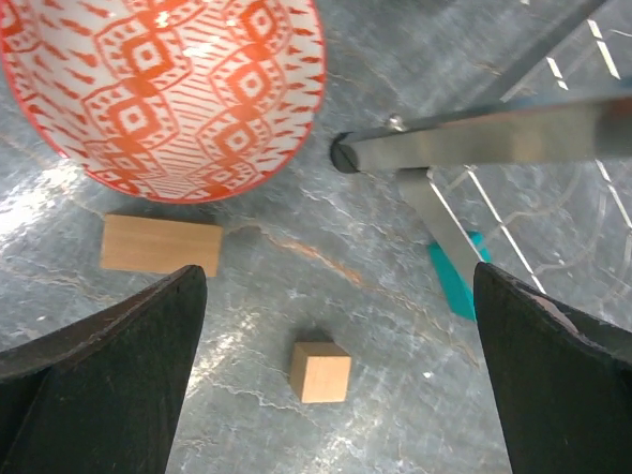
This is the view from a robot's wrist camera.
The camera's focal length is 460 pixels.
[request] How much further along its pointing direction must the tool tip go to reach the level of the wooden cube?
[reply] 1.1 cm
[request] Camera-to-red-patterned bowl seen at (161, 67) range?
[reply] 21.6 cm
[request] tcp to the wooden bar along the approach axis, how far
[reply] 4.3 cm
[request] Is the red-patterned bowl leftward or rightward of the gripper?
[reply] left
